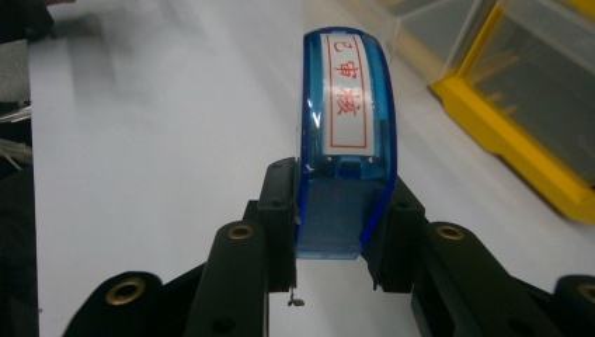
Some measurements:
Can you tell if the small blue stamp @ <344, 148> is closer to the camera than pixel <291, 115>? yes
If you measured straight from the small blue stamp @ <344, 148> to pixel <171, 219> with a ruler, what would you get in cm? 18.7 centimeters
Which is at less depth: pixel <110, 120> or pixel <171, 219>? pixel <171, 219>
